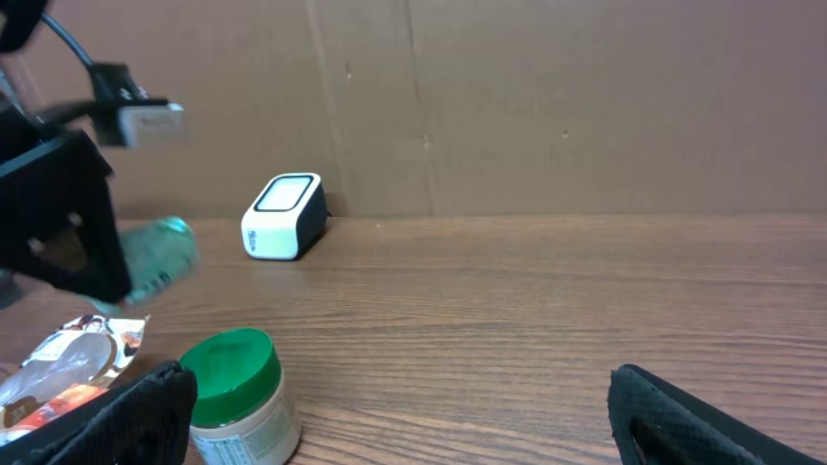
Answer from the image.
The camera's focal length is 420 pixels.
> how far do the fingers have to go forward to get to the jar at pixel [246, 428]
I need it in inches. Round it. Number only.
4
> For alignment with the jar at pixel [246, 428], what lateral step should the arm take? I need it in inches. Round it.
4 to the left
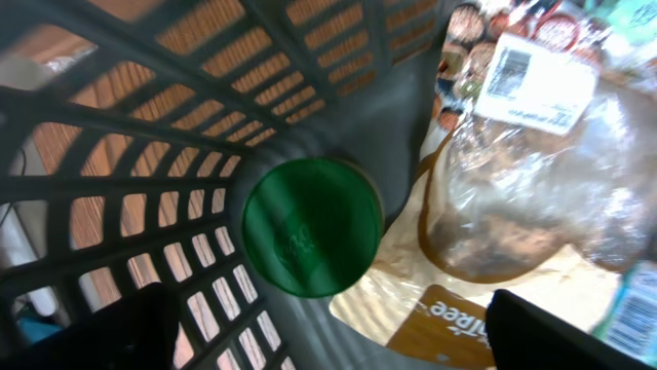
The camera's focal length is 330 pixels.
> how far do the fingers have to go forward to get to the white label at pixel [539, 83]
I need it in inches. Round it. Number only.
4
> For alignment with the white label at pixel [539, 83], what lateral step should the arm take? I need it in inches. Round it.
4 to the right
